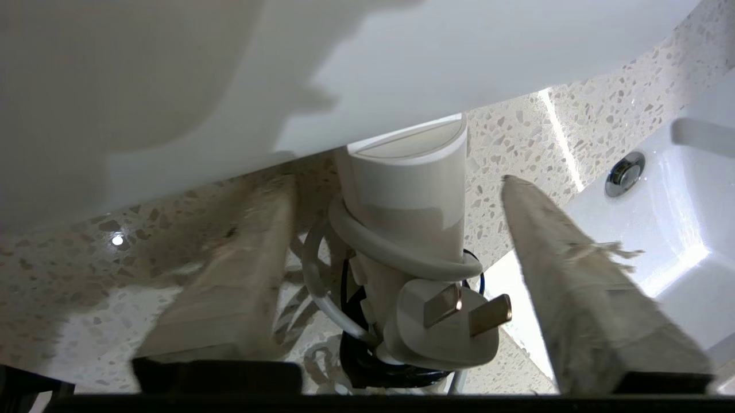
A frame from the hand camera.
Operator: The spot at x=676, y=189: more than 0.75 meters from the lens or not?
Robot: no
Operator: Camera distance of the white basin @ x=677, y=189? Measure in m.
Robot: 0.453 meters
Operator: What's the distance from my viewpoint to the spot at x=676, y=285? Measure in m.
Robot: 0.527 meters
